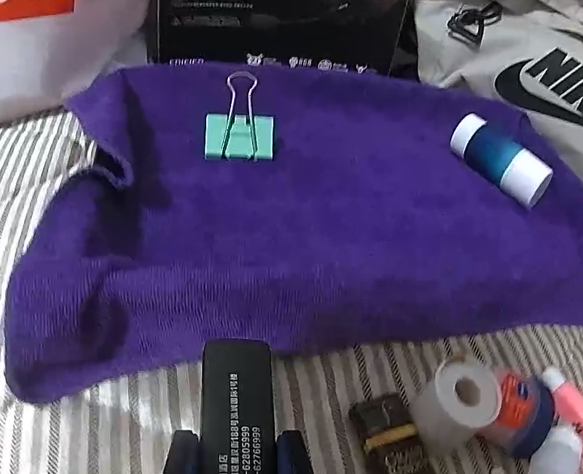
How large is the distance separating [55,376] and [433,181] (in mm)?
253

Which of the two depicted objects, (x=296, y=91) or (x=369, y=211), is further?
(x=296, y=91)

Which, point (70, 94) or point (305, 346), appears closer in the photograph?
point (305, 346)

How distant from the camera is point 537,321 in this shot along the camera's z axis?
21.6 cm

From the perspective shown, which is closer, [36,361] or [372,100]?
[36,361]

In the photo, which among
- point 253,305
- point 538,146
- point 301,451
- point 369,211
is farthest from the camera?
point 538,146

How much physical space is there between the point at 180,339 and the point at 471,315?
130 millimetres

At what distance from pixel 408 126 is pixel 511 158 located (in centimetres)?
8.6

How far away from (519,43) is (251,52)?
9.26 inches

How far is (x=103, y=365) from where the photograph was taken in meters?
0.155

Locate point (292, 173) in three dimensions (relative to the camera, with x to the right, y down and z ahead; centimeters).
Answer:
(0.1, -3.8, 26.8)

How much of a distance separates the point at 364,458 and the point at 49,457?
0.390 feet

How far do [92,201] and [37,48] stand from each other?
6.26 inches

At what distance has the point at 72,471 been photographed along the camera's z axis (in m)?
0.128

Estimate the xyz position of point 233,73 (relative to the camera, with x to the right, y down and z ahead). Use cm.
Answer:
(-3.8, -11.9, 30.6)

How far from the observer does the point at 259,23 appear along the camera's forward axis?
34.5 cm

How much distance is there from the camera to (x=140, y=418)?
0.149m

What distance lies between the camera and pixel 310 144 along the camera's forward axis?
29.8 centimetres

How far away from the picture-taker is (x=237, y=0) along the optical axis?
1.072 ft

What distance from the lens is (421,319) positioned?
0.186 meters

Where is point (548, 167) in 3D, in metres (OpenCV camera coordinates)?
(0.186, -0.059, 0.286)

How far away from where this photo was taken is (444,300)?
18.2cm

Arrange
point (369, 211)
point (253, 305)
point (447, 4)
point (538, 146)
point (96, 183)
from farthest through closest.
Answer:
point (447, 4) > point (538, 146) > point (369, 211) > point (96, 183) > point (253, 305)
